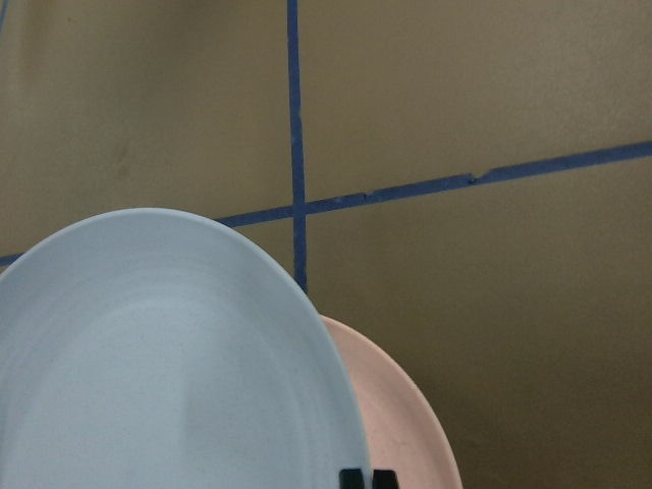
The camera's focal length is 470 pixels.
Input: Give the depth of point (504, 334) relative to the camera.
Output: 28.2 centimetres
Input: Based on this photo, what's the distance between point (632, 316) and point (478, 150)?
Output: 13.7 centimetres
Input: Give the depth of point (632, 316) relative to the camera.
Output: 26.3 centimetres
